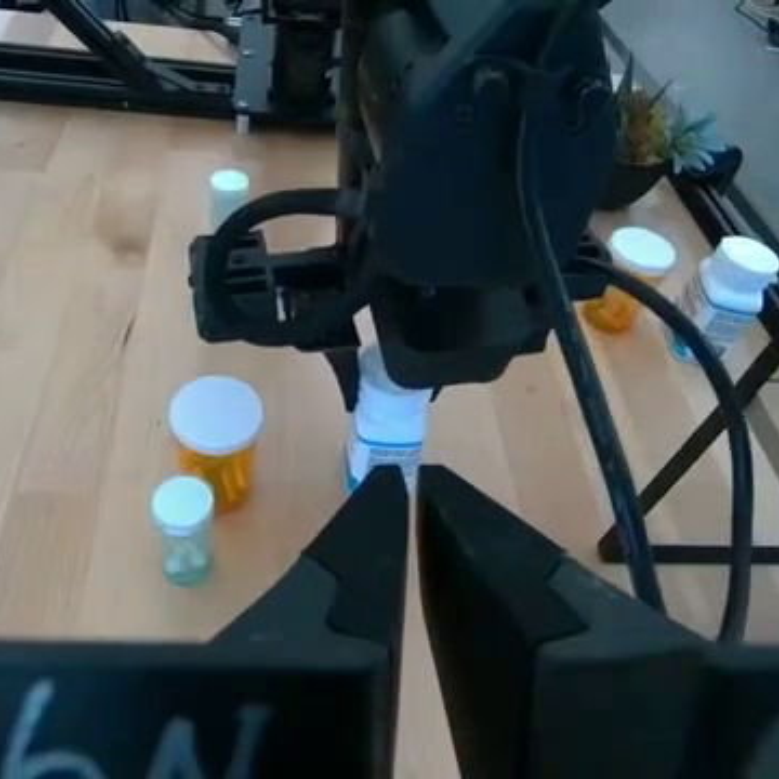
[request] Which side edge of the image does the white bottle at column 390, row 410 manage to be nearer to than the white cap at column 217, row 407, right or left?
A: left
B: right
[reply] B: right
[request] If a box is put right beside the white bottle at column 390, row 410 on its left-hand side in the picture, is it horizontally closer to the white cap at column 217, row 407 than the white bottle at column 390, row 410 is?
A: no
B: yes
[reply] B: yes
